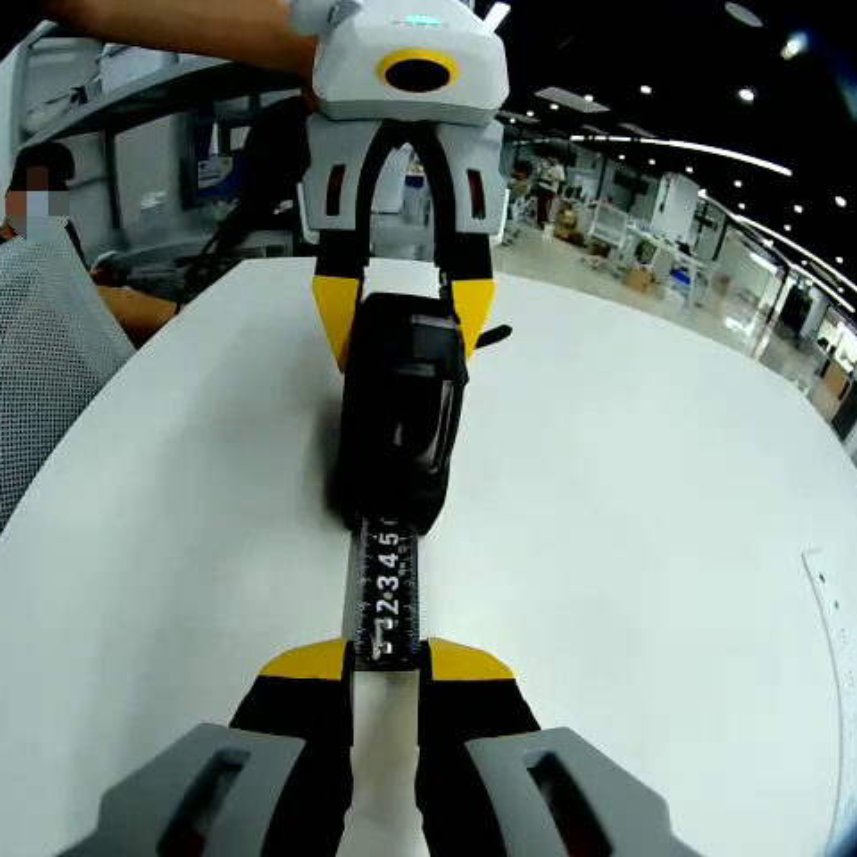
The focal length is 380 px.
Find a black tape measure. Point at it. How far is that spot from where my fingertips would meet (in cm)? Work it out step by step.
Where the fingertips would meet: pixel (400, 628), depth ≈ 12.5 cm
Black tape measure: pixel (386, 641), depth ≈ 12.1 cm
Forward = object depth - fingertip depth = 12.1 - 12.5 = -0.4 cm
Right of the fingertips ≈ -0.5 cm
Down from the fingertips ≈ 0.3 cm
Straight-line distance = √(forward² + right² + down²) = √((-0.4)² + (-0.5)² + 0.3²) = 0.7 cm
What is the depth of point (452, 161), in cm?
13.5
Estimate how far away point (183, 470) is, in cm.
18.4
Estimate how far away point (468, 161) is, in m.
0.134
